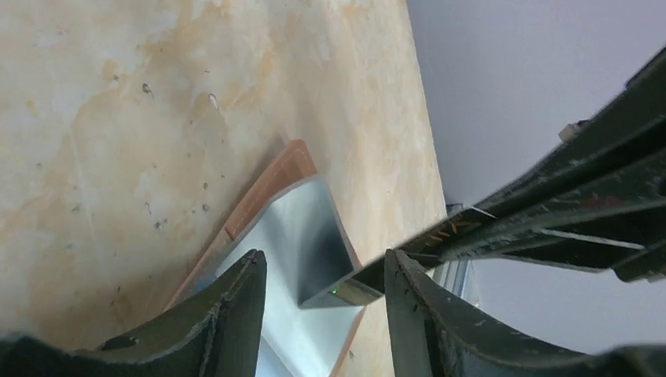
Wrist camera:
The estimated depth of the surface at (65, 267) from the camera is 10.4 centimeters.
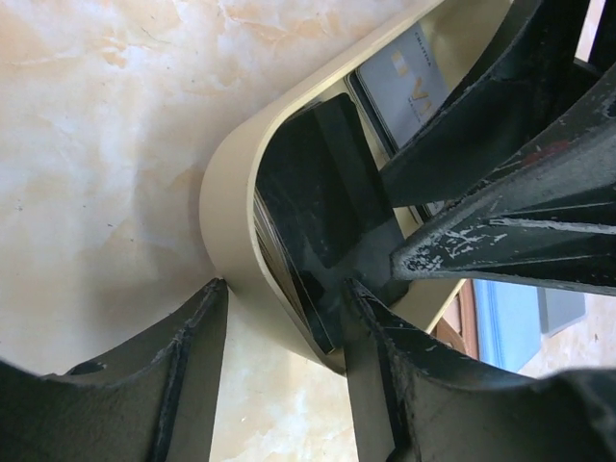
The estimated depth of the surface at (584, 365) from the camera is 37.7 centimeters.
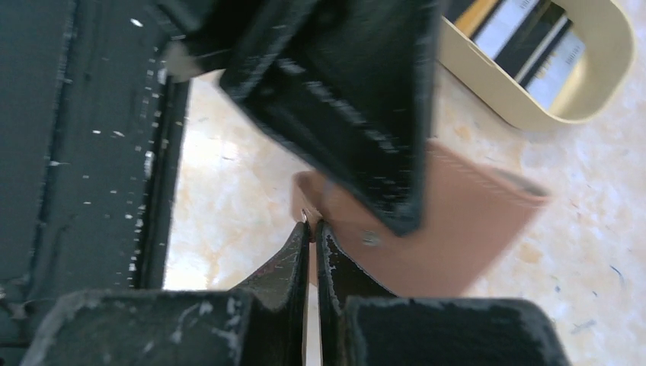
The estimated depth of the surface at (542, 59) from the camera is 25.1 centimeters.
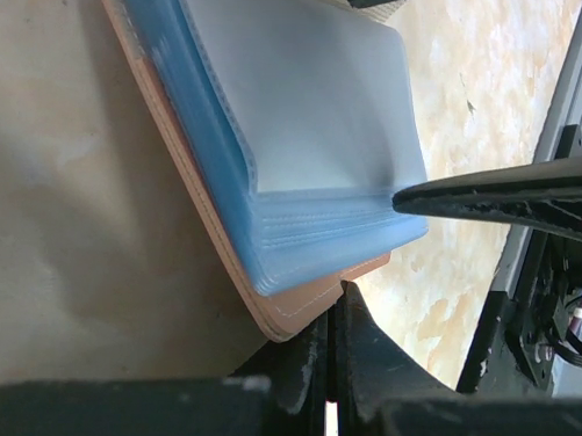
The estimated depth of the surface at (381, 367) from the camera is 8.3 centimeters.
